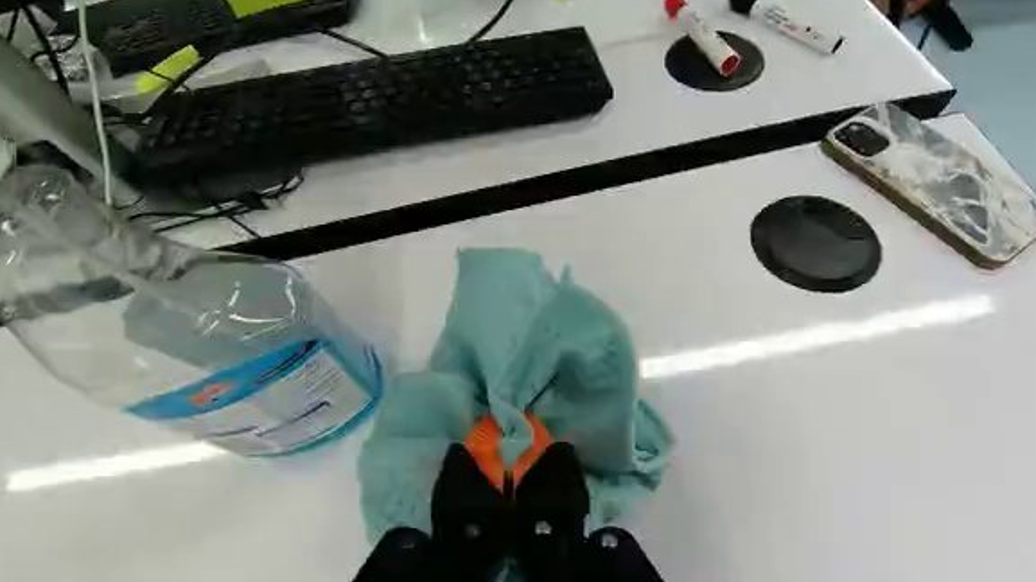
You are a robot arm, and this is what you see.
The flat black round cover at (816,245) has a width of 9 cm.
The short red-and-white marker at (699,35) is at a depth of 40 cm.
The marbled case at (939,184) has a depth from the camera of 32 cm.
